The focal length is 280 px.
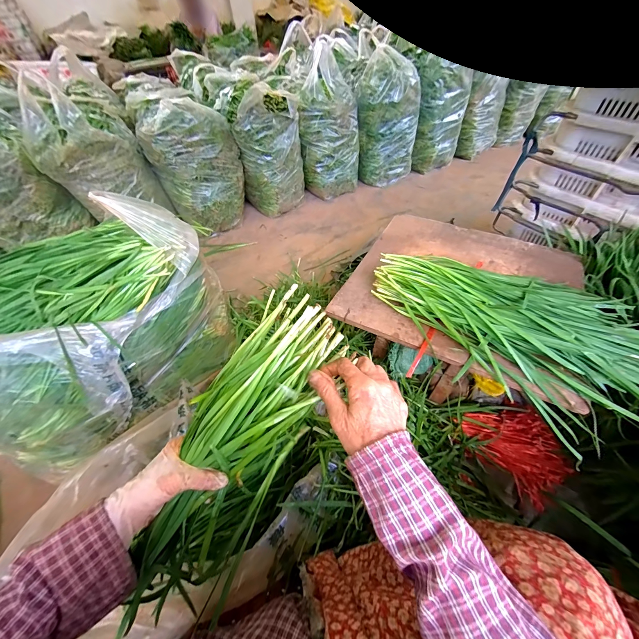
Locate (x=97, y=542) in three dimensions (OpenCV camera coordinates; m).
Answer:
(-0.225, 0.226, 0.285)

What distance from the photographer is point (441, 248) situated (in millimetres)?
672

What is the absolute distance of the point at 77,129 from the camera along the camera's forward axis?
93.6 centimetres

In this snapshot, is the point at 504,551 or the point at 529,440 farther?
the point at 529,440

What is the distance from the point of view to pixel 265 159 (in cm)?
124.2

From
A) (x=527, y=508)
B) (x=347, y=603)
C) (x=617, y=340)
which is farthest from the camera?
(x=527, y=508)

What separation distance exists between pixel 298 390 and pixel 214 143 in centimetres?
122.1

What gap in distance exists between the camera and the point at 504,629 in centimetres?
19.0

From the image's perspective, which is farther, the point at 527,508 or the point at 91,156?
the point at 91,156

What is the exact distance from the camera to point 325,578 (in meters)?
0.403

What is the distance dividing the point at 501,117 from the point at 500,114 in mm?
51

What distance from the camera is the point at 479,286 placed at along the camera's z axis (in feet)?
1.605

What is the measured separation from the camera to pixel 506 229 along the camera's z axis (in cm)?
85.9

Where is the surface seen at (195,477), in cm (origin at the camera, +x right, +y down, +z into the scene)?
(-14.4, 18.3, 32.6)

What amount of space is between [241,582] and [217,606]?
3.8cm

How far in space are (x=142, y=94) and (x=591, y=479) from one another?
2007 mm

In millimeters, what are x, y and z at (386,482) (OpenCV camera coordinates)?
(55, 136, 234)

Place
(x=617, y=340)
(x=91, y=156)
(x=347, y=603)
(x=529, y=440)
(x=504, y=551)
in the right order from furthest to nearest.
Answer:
(x=91, y=156), (x=529, y=440), (x=617, y=340), (x=347, y=603), (x=504, y=551)

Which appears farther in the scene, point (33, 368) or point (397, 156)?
point (397, 156)

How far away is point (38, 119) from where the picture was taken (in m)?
0.885

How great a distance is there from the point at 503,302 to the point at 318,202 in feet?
4.119

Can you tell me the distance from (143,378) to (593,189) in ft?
3.585

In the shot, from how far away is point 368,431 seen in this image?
258 mm
